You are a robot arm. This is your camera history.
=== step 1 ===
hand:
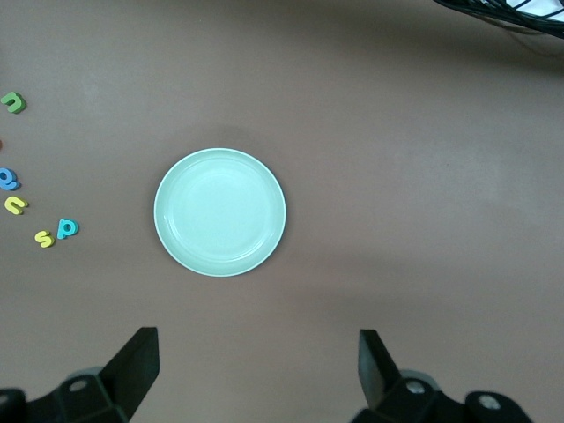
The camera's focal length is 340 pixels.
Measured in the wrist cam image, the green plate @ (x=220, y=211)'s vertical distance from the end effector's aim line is 1.7 centimeters up.
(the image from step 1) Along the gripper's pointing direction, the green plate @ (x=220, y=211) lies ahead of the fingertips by 38.2 centimeters.
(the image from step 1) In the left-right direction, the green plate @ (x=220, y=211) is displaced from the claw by 8.6 centimeters to the left.
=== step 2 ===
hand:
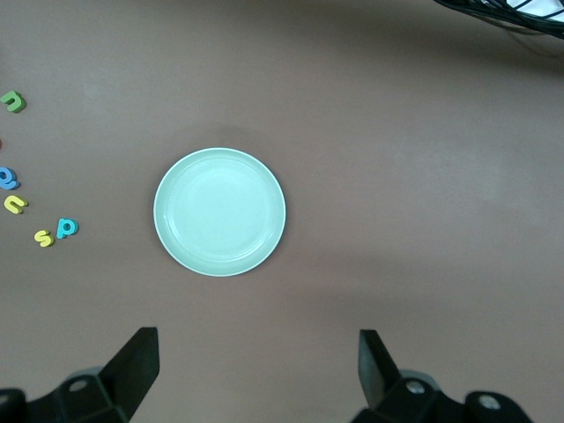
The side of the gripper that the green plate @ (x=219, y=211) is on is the left.
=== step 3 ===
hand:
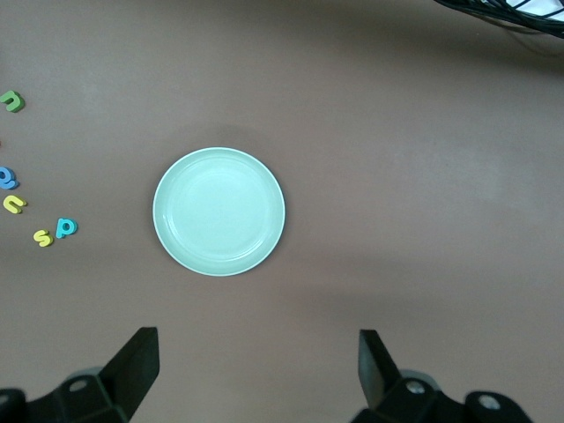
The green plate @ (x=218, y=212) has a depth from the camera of 54.0 centimeters.
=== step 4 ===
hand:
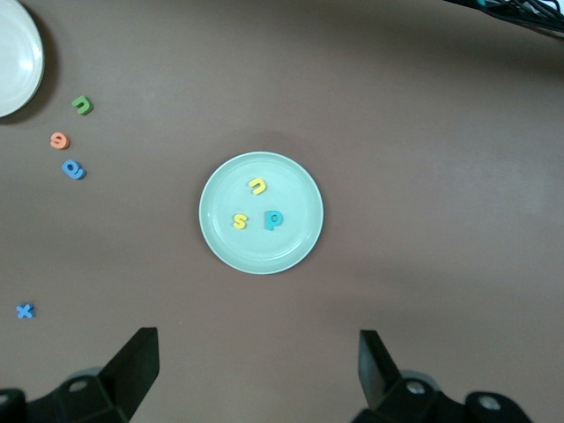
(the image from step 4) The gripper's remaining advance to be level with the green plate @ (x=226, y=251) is 40.7 centimeters.
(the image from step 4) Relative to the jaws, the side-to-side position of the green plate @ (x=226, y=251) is 8.1 centimeters to the left.
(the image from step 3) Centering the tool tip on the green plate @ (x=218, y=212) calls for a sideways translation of 8.9 centimeters to the left.
